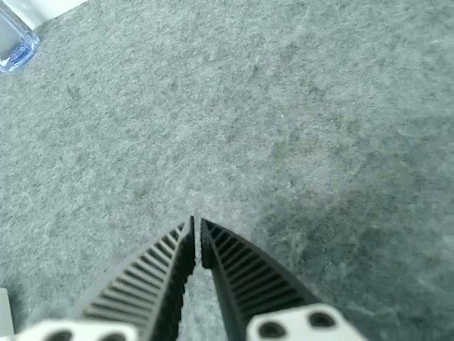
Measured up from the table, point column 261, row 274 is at seventy-nine millimetres.
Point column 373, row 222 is zero millimetres above the table.
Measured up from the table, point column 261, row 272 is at seventy-eight millimetres.
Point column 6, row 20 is forty-two millimetres above the table.
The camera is one hundred seventy-two millimetres above the table.
